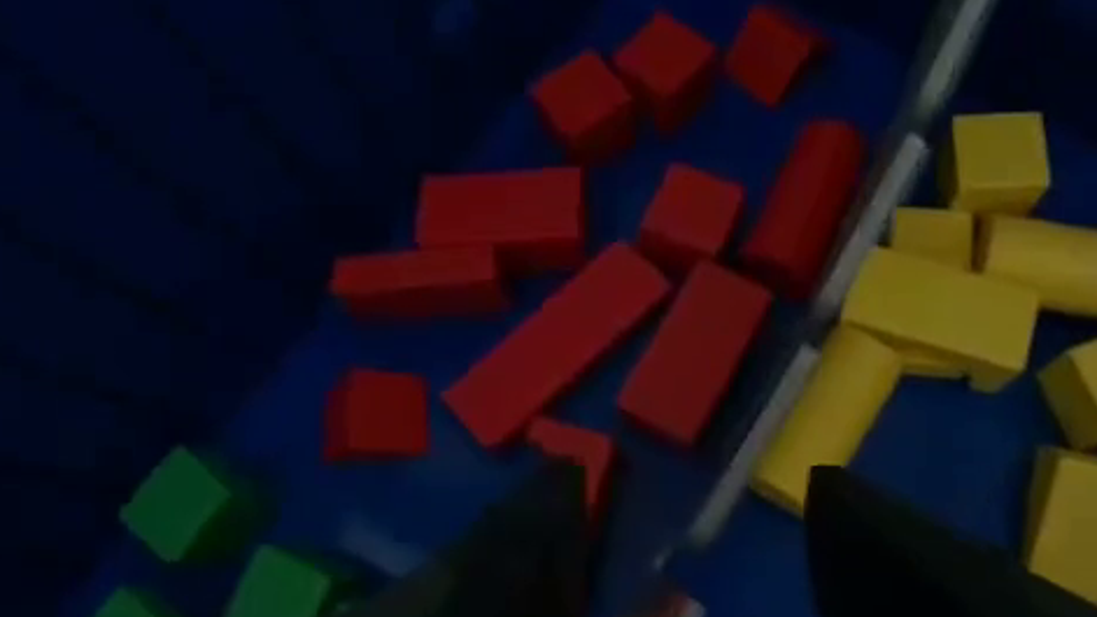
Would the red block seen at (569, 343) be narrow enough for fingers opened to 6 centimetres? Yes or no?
Yes.
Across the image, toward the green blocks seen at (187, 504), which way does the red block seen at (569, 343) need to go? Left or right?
Left.
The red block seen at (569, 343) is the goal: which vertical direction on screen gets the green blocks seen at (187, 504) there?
Up.
